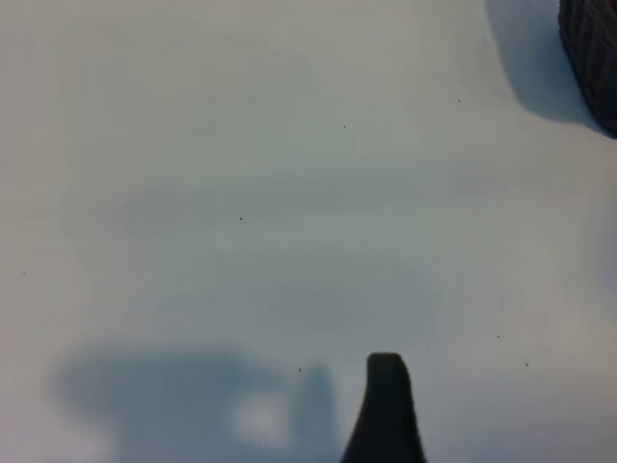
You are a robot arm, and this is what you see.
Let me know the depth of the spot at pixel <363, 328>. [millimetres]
About 278 mm from the camera.
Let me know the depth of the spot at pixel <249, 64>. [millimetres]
About 376 mm from the camera.
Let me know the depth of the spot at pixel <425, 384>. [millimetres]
About 264 mm from the camera.
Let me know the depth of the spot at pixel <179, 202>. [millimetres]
About 320 mm from the camera.
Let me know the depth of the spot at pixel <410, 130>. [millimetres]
About 344 mm from the camera.
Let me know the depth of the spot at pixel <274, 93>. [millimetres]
About 362 mm from the camera.
